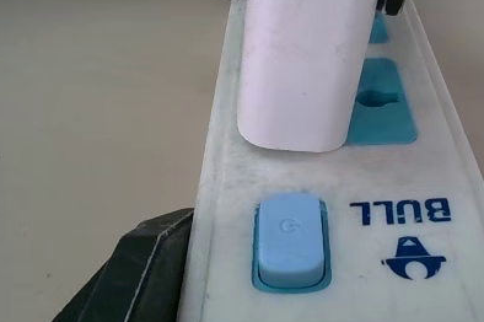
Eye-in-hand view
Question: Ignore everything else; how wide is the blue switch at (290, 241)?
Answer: 1.2cm.

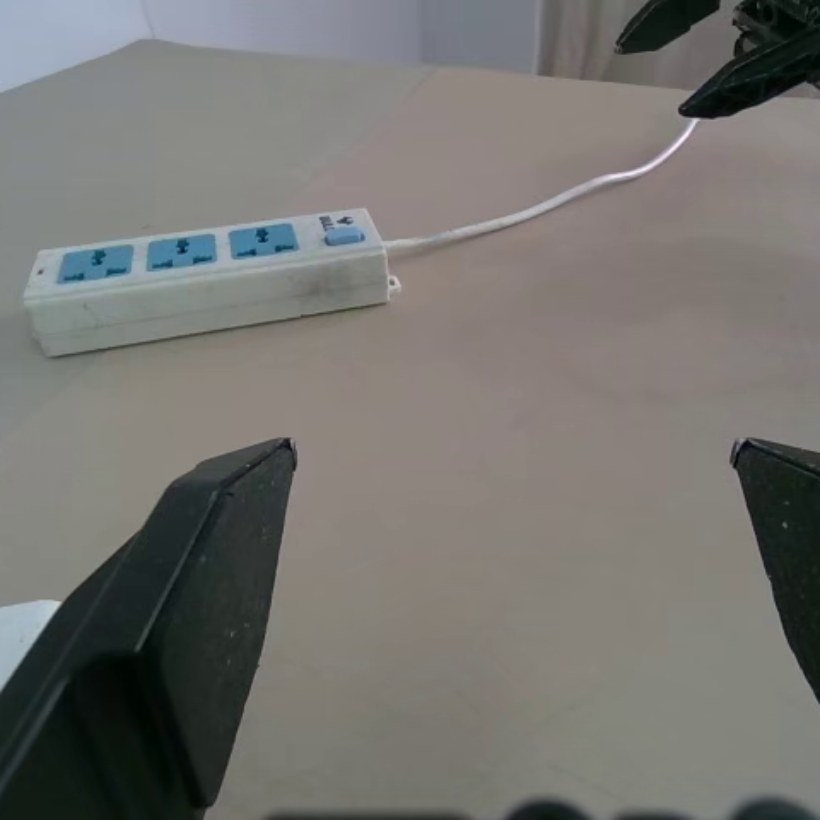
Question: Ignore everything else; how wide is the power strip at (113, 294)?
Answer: 5.2cm.

